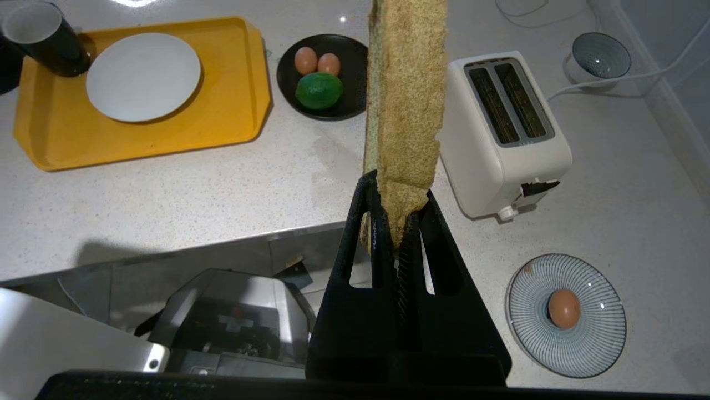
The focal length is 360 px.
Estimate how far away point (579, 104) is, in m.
0.727
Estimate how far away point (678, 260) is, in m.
0.616
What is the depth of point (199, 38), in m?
0.726
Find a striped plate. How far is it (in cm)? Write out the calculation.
Pixel: (599, 345)
Endpoints: (527, 355), (605, 277)
Size in the image = √((605 - 527)² + (355 - 277)²) = 110 px
True size ≈ 18.0 cm
Depth = focal length · true size / size in the image = 360 · 18.0 / 110 = 58.9 cm
